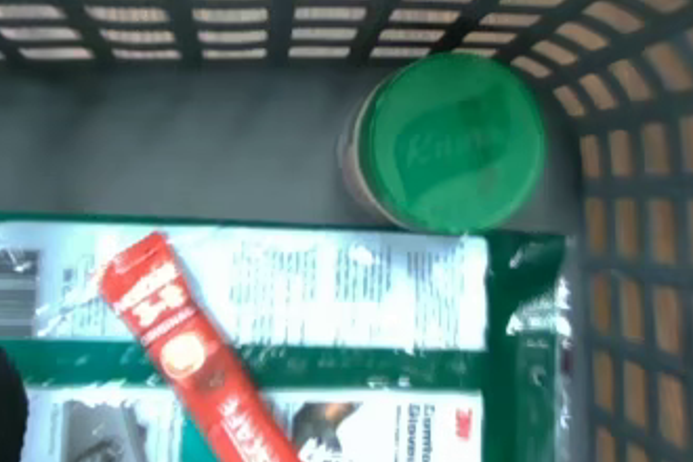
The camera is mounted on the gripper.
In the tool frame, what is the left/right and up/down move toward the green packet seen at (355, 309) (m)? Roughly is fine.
0.01 meters left, then 0.13 meters down

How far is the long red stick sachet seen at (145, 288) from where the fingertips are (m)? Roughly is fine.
0.22 meters

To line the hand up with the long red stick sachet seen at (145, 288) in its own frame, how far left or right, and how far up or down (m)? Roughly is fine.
0.10 meters left, then 0.11 meters down

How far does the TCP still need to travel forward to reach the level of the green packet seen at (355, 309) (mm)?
168 millimeters

